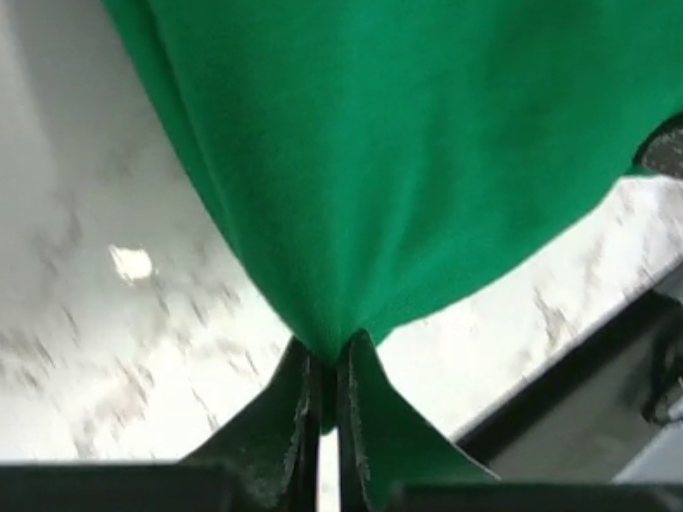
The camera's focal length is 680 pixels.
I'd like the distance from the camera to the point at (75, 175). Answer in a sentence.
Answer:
The point at (75, 175) sits about 14.6 cm away.
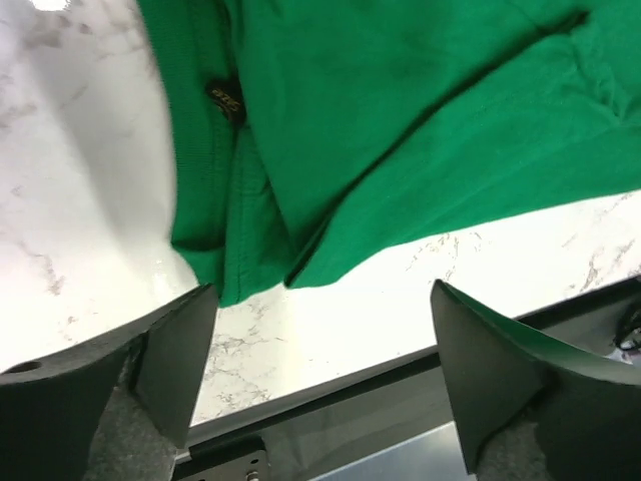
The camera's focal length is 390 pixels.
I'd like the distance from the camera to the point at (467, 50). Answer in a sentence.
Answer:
The point at (467, 50) sits about 16.7 cm away.
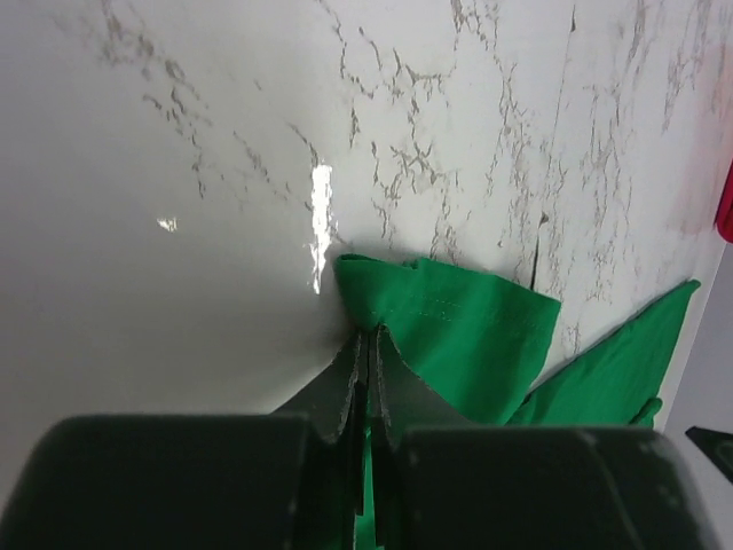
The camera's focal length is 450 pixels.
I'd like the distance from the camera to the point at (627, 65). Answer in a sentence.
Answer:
The point at (627, 65) sits about 22.9 cm away.
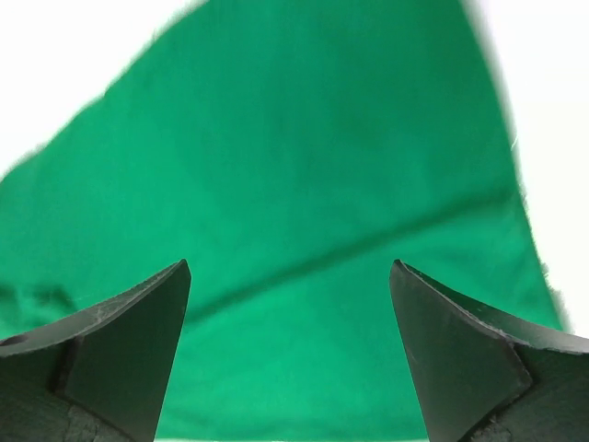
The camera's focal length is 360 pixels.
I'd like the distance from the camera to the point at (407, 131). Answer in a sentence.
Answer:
The point at (407, 131) sits about 17.2 cm away.
